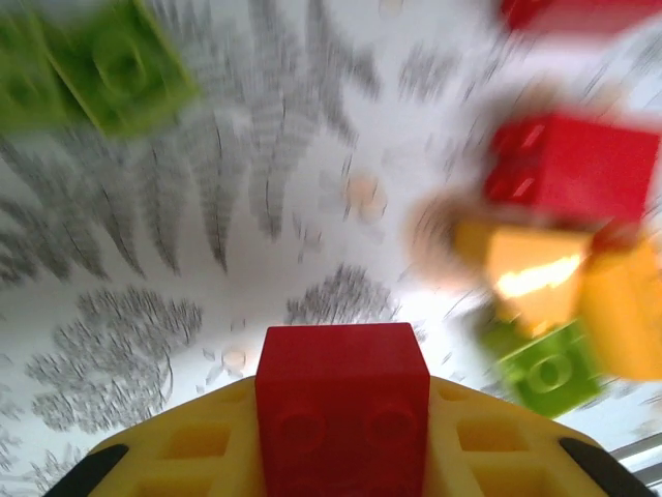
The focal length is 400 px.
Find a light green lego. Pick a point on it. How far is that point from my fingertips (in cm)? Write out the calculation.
Where the fingertips would meet: pixel (342, 396), depth ≈ 9.4 cm
Light green lego: pixel (550, 373), depth ≈ 14.4 cm
Forward = object depth - fingertip depth = 14.4 - 9.4 = 5.0 cm
Right of the fingertips ≈ 7.6 cm
Down from the fingertips ≈ 1.0 cm
Straight-line distance = √(forward² + right² + down²) = √(5.0² + 7.6² + 1.0²) = 9.2 cm
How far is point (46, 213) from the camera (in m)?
0.14
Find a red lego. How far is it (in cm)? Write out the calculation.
Pixel: (343, 390)
Opposite edges: (258, 410), (427, 410)
Size in pixels = 427 - 258 = 169 px
True size ≈ 3.0 cm
Depth = focal length · true size / size in pixels = 400 · 3.0 / 169 = 7.1 cm
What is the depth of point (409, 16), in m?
0.14
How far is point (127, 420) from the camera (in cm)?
15.8
